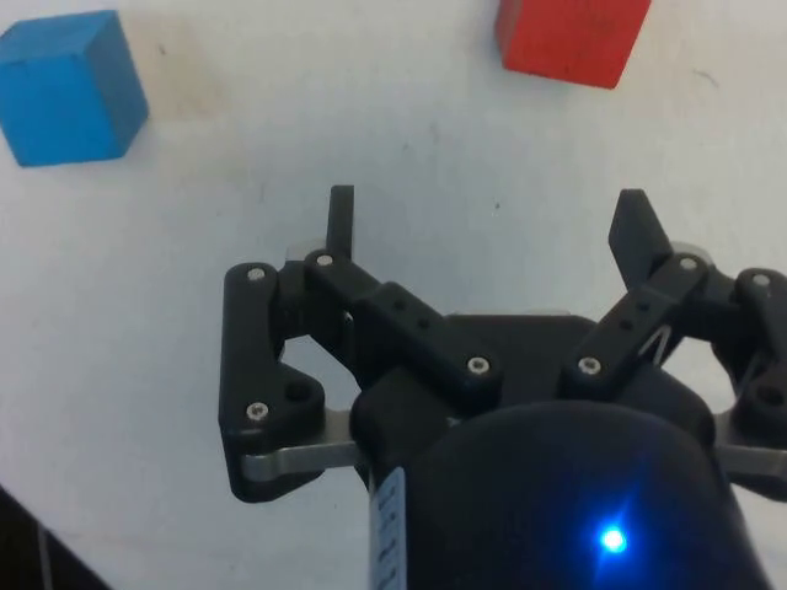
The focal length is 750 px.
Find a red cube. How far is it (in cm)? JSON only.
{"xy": [571, 36], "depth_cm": 29.7}
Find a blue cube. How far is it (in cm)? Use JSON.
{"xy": [68, 86], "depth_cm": 31.6}
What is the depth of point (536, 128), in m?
0.378
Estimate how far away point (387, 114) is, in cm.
37.4
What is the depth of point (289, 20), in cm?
34.5
